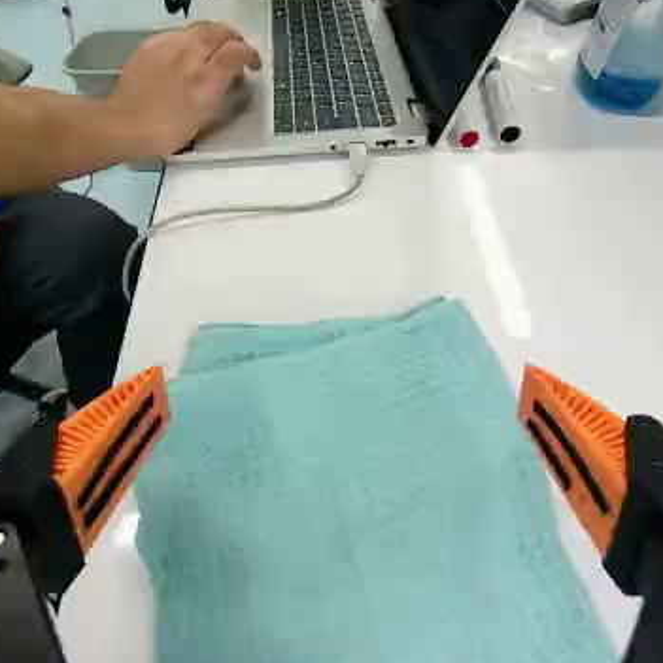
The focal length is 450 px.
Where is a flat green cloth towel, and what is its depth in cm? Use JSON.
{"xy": [348, 533], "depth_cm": 19.4}
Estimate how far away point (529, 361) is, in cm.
25.8
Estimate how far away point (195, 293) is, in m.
0.289
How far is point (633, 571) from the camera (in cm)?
11.2
